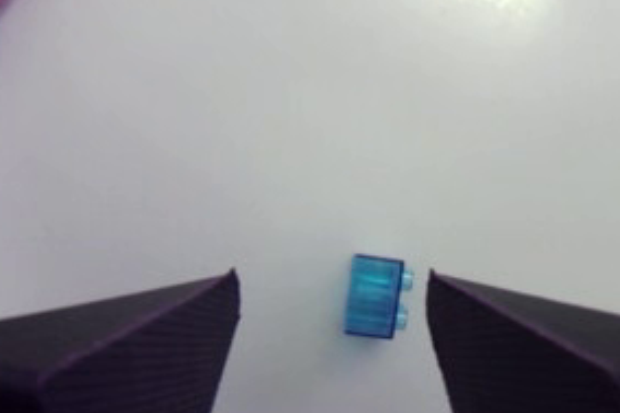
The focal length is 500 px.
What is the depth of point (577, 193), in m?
0.21
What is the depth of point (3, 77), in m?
0.24
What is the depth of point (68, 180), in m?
0.23
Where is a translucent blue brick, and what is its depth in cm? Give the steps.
Position in the image: (383, 278)
Edge pixels: (374, 335), (382, 259)
Size in the image = sqrt((382 - 374)^2 + (335 - 259)^2) = 76 px
Physical size: about 3.0 cm
Depth = focal length * physical size / size in the image = 500 * 3.0 / 76 = 19.7 cm
